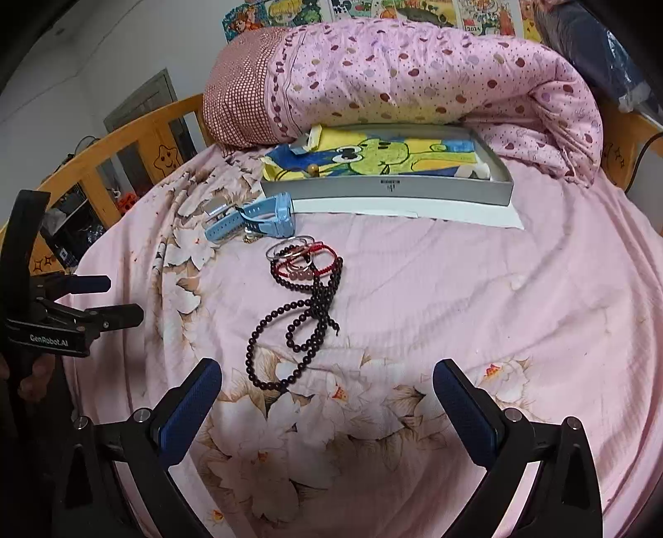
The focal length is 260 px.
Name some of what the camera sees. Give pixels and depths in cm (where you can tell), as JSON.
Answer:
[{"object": "white sheet", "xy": [414, 209], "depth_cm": 27.8}, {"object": "dark beaded necklace", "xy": [298, 327]}, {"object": "shallow grey box", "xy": [390, 188], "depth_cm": 29.1}, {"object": "red cord bracelet", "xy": [326, 270]}, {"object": "rolled pink spotted quilt", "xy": [414, 79], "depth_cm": 29.5}]

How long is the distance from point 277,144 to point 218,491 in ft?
2.16

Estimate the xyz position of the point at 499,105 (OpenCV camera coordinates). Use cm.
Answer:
(33.0, -35.0, 30.6)

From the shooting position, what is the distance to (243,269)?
254 mm

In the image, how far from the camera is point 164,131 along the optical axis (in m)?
0.48

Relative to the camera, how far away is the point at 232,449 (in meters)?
0.14

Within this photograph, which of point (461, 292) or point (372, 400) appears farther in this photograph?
point (461, 292)

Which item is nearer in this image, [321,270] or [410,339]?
[410,339]

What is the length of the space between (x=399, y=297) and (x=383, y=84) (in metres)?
0.38

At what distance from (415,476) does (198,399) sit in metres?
0.12

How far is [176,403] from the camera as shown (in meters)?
0.07

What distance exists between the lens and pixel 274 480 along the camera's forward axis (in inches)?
4.74

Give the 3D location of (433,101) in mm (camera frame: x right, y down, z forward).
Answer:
(181, -319, 318)

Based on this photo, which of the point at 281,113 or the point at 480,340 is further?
the point at 281,113

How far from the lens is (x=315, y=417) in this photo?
146 millimetres

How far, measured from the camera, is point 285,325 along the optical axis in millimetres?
201

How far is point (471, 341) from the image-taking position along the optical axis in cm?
15.6

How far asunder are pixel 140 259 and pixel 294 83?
0.43 metres
